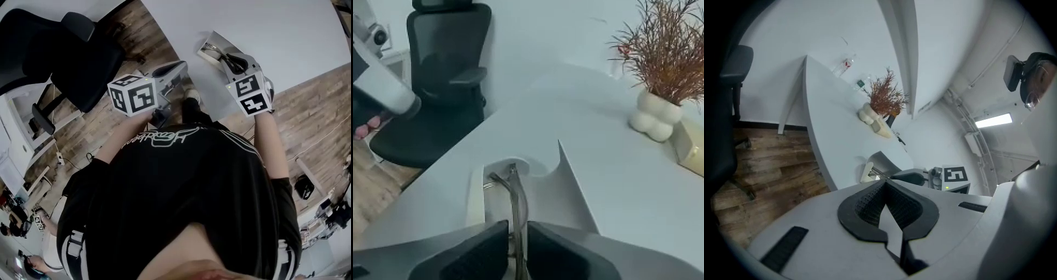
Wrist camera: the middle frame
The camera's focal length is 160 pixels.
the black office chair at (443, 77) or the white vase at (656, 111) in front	The white vase.
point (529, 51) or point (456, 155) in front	Point (456, 155).
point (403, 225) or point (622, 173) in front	Point (403, 225).
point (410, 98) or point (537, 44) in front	Point (410, 98).
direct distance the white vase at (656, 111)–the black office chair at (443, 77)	37.5 inches.
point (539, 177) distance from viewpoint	6.9 inches.
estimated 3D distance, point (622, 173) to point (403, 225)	10.0 inches.
